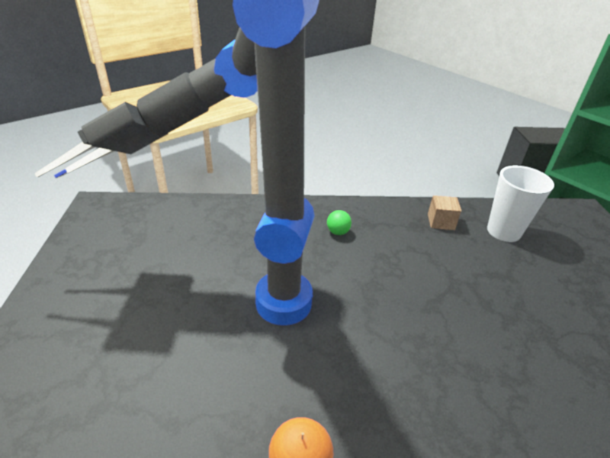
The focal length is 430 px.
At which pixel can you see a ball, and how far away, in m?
(338, 222), 0.731 m

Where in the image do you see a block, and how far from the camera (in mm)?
(444,212), 765 mm

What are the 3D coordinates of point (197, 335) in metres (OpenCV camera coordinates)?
(-0.145, 0.144, 0.578)

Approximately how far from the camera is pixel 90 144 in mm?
511

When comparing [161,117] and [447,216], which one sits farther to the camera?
[447,216]

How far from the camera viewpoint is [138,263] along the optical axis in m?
0.68

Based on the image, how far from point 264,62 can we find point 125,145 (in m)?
0.26

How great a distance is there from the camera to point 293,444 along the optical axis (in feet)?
1.35

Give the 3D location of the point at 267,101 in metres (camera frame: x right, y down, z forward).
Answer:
(-0.037, -0.124, 0.416)

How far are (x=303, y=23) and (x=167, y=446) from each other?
44.7 cm

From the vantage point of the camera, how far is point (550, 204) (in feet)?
2.85

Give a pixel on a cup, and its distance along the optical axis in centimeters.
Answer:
[517, 201], 70.7 centimeters

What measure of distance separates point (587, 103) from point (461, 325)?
1.35 m

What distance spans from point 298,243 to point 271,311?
0.13 meters

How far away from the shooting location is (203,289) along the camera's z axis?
644mm

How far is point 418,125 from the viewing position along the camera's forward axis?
8.444ft

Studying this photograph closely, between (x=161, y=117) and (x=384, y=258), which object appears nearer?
(x=161, y=117)

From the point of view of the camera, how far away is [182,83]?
0.52 m

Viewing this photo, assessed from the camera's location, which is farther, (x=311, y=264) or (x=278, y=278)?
(x=311, y=264)

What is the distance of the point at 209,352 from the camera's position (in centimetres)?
55.9
